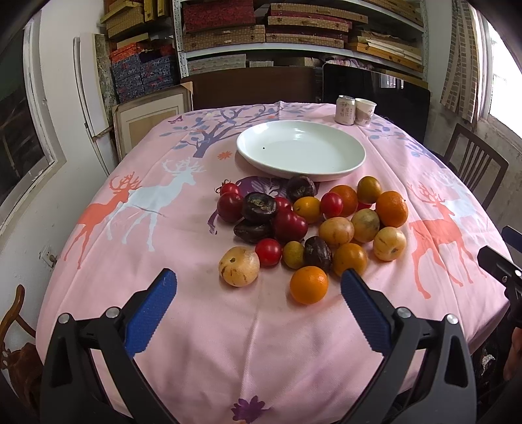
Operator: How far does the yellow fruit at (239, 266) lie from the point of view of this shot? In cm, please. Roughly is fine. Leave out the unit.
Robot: 19
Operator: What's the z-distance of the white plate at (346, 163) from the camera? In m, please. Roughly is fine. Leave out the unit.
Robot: 0.36
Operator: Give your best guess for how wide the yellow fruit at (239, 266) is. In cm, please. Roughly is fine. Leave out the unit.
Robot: 4
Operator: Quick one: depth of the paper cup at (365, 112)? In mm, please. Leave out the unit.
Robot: 506
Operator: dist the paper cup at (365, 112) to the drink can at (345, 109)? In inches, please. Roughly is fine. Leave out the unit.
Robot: 3
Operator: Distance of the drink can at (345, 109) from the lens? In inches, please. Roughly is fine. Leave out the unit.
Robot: 20
